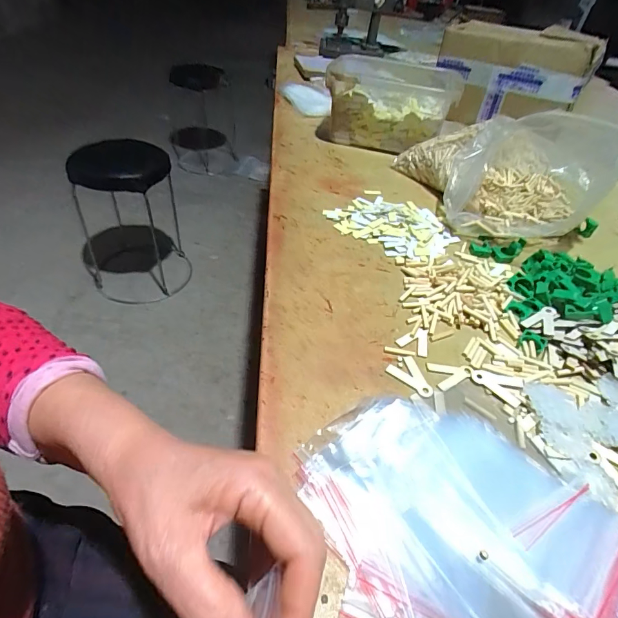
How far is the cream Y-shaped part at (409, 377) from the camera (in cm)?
36.0
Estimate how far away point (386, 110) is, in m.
0.680
